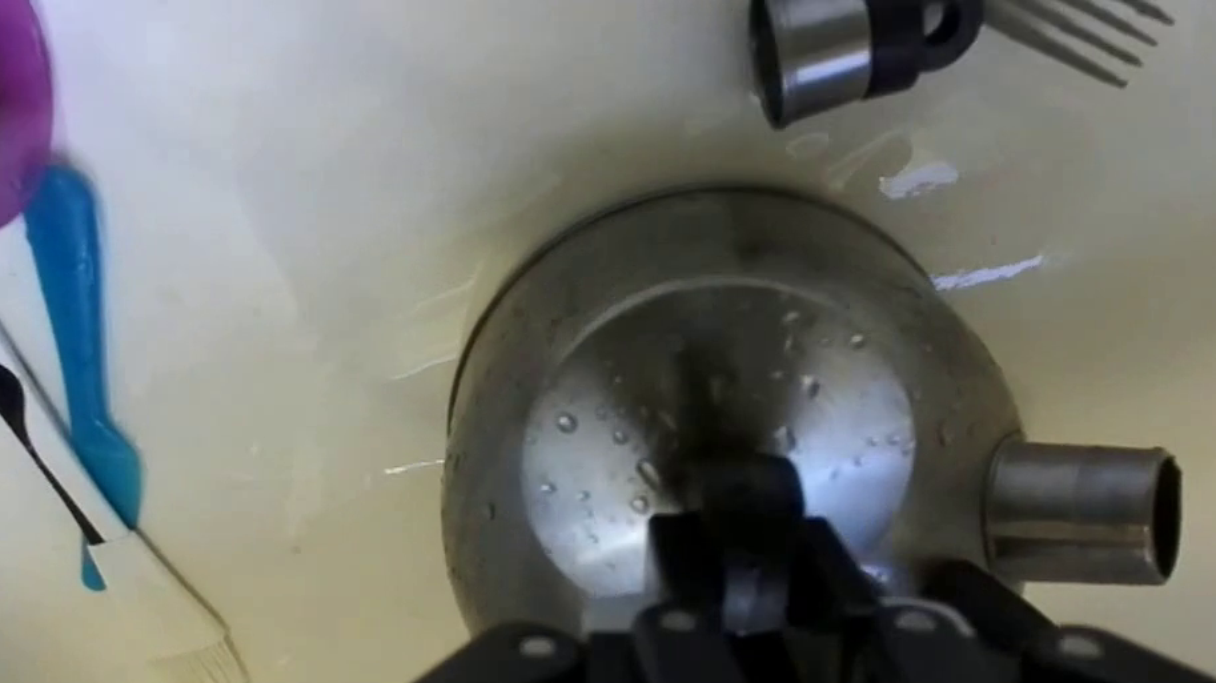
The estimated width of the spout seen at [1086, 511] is 4 cm.
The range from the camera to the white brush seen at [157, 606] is 40 cm.
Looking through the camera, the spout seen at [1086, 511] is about 21 cm away.
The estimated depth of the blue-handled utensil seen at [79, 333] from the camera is 34 cm.
